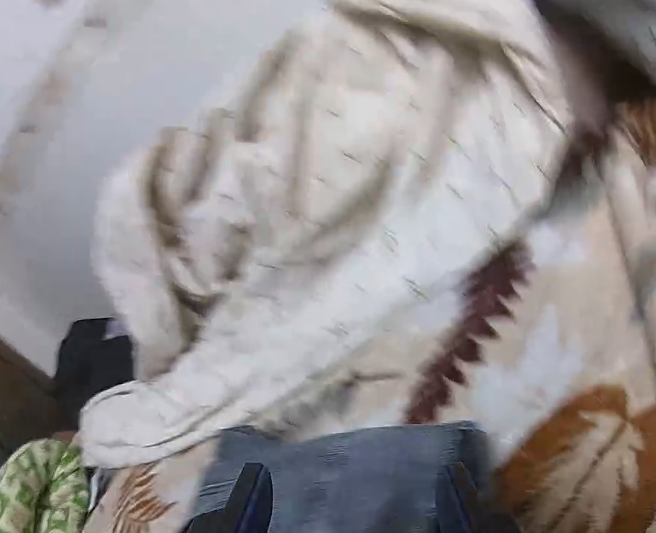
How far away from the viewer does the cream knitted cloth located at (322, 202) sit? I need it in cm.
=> 48.1cm
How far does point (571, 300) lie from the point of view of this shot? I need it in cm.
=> 27.5cm
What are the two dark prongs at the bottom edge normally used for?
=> They are gripper fingers, used for grasping and picking things up.
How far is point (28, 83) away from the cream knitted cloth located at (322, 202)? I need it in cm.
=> 76.5cm
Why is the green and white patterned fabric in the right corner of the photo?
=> The green and white patterned fabric is actually in the bottom left corner, not on the right.
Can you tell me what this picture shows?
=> A gripper is reaching towards fabric items on a leaf-patterned cover, including a crumpled cream garment or cloth and a folded blue-grey piece, beside a pale wall.
